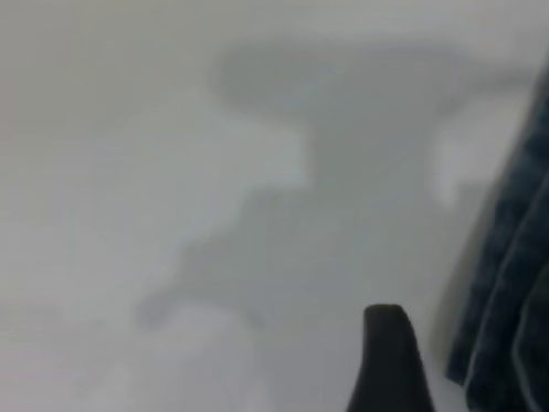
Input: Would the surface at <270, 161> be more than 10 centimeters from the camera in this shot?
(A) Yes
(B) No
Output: (A) Yes
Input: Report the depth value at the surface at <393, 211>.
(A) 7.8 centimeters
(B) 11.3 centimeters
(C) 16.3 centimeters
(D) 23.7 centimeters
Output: (D) 23.7 centimeters
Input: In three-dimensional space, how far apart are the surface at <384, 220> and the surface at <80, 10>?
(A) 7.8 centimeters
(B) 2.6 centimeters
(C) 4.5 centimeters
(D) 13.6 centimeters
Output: (D) 13.6 centimeters
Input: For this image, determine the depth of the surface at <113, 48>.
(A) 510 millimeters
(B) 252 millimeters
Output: (B) 252 millimeters
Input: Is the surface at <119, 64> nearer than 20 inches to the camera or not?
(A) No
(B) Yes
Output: (B) Yes
